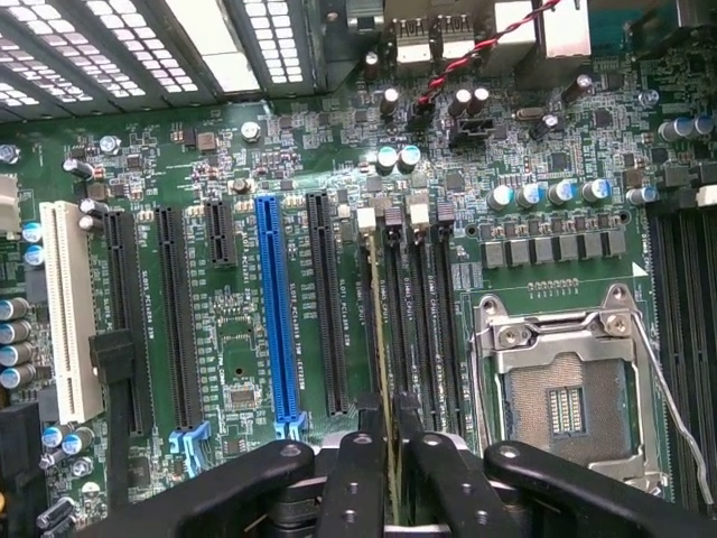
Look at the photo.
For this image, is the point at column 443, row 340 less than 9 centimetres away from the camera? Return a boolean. false
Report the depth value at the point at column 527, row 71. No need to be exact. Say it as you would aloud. eighteen centimetres
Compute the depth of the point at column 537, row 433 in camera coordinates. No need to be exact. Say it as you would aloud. nineteen centimetres
